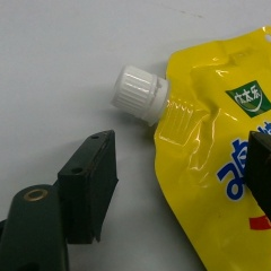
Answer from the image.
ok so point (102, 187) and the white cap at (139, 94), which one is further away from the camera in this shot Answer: white cap at (139, 94)
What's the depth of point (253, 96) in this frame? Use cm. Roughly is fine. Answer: 13
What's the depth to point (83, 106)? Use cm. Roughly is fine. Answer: 13
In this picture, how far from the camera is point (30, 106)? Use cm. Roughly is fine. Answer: 12
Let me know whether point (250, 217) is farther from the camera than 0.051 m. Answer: yes
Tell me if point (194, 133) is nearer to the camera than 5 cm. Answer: no
